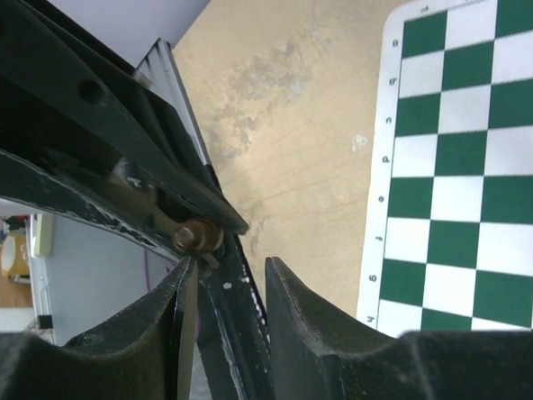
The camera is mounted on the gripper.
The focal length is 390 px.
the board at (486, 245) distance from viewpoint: 29.8 centimeters.
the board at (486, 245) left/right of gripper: Right.
